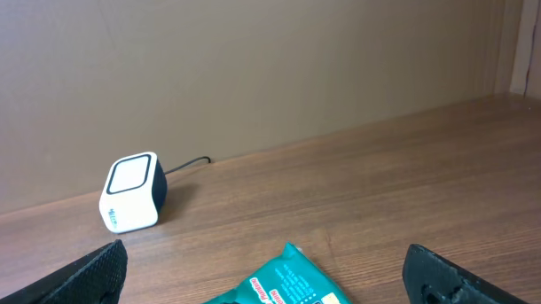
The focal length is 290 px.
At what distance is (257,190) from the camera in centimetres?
49.5

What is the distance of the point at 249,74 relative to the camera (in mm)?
566

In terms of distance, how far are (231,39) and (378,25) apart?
11.03 inches

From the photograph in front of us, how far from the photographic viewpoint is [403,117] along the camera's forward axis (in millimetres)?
631

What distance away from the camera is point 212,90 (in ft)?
1.880

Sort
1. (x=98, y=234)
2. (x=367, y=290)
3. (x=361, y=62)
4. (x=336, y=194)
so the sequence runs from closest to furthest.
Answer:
(x=367, y=290) < (x=336, y=194) < (x=98, y=234) < (x=361, y=62)

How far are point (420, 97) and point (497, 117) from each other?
0.139 metres

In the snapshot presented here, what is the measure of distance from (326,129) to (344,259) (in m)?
0.353

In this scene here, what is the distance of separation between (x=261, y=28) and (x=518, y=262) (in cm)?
49.1

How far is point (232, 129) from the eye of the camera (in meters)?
0.612

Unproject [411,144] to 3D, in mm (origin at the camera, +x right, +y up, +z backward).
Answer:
(254, 14, -520)

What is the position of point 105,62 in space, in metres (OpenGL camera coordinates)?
(-0.312, 0.169, -0.532)

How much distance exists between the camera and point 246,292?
27.8 cm

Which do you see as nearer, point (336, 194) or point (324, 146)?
point (336, 194)

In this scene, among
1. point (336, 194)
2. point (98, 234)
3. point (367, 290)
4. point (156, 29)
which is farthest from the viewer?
point (156, 29)

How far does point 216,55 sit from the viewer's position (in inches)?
21.44

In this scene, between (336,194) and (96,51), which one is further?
(96,51)

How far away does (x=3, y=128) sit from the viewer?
0.569 meters

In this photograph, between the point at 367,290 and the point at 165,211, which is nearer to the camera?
the point at 367,290

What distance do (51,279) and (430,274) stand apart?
0.319ft

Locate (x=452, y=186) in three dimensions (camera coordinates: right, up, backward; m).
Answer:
(0.247, -0.047, -0.392)

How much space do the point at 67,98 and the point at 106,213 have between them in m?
0.267

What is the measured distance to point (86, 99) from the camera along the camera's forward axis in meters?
0.559
